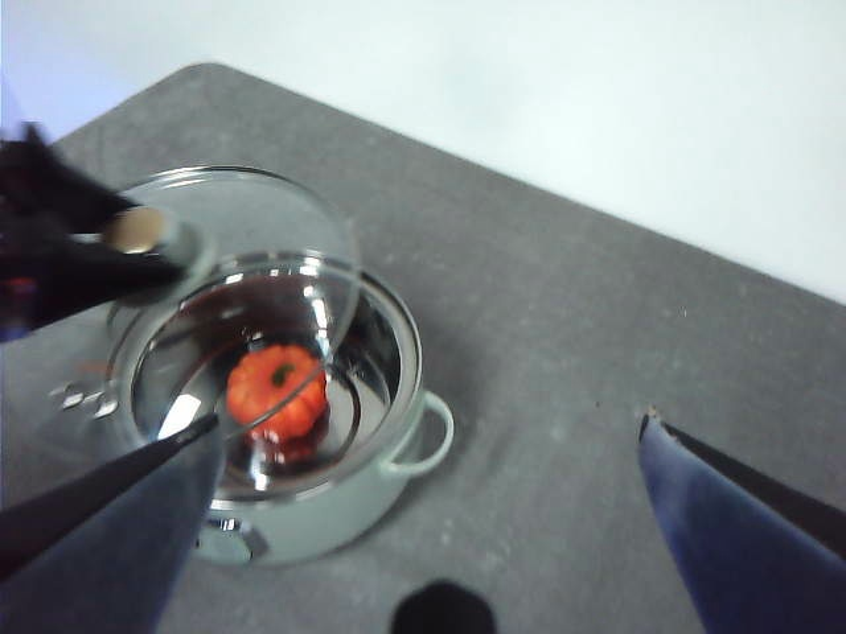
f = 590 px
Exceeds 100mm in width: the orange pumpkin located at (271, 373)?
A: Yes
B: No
B
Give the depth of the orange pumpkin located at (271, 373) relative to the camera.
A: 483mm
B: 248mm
A
